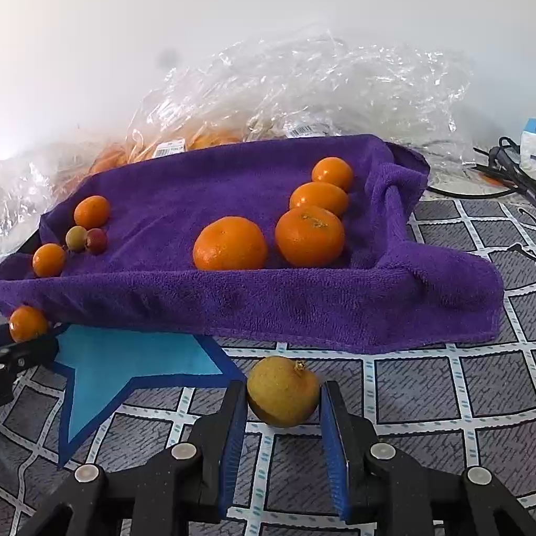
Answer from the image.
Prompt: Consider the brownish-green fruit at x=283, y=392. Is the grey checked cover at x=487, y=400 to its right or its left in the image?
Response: Right

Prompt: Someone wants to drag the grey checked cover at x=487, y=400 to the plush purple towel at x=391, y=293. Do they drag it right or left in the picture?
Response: Left

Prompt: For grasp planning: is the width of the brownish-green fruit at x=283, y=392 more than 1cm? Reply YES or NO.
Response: YES

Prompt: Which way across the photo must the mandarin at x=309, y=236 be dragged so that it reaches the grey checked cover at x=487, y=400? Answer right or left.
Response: Right

